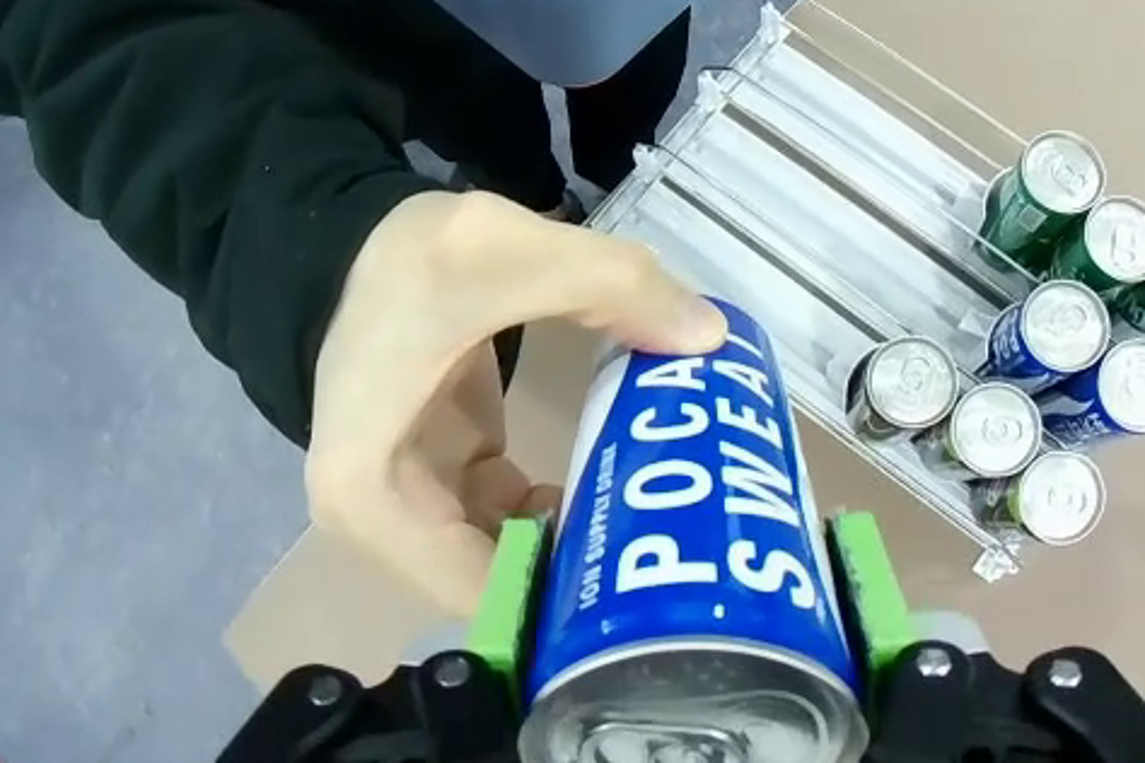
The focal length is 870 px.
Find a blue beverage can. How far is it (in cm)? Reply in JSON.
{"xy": [694, 686], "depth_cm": 10.3}
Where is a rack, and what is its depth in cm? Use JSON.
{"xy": [805, 196], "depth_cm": 62.1}
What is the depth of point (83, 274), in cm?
165.3
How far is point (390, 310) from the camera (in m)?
0.19
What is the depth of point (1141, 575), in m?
0.54
